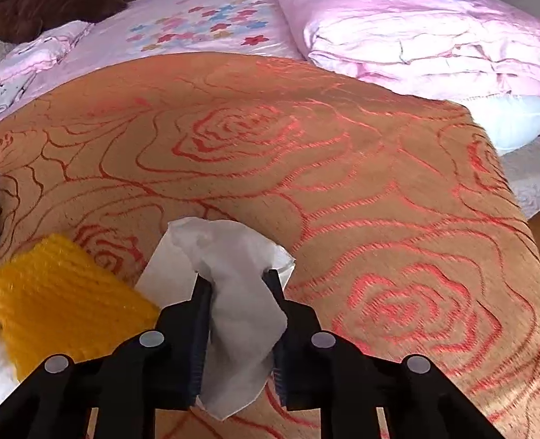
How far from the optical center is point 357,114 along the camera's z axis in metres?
0.202

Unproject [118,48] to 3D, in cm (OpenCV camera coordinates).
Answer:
(-40.3, -46.6, 68.5)

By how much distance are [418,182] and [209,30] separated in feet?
2.342

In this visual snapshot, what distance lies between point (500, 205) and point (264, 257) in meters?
0.150

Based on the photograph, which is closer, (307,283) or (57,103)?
(307,283)

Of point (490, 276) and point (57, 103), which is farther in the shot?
point (57, 103)

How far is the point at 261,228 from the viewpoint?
15.2cm

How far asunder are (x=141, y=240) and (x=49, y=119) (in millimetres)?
212

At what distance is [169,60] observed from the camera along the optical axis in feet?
0.996

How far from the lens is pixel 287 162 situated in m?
0.177

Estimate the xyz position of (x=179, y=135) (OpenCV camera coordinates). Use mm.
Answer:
(-60, -56, 198)

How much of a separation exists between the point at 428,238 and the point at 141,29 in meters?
0.964

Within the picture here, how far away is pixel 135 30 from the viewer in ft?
2.531

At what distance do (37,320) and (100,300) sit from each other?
0.095 feet

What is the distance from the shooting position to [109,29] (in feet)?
2.766

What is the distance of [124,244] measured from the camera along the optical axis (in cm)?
14.9

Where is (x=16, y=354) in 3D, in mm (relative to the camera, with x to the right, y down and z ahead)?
(-97, 55, 84)

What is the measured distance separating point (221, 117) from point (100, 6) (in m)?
1.285

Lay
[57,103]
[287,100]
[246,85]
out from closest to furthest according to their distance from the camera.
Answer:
[287,100]
[246,85]
[57,103]

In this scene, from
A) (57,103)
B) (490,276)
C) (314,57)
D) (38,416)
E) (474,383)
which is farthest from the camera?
(314,57)

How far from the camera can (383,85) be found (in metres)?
0.483

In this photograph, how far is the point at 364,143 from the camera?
0.604 ft

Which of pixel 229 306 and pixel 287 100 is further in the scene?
pixel 287 100
